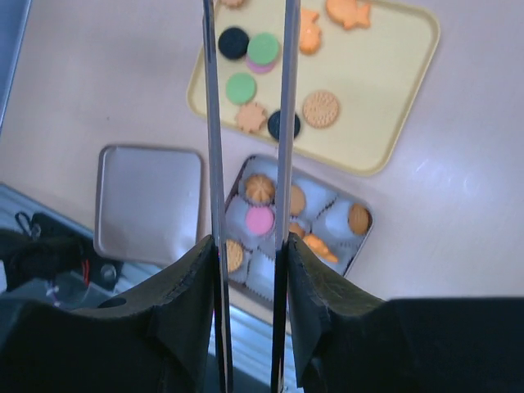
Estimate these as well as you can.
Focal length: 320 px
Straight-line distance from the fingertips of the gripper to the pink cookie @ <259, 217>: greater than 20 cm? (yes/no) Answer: Yes
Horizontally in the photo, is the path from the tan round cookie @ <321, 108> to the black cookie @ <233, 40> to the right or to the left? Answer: Left
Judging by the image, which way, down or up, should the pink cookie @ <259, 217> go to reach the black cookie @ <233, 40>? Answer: Up
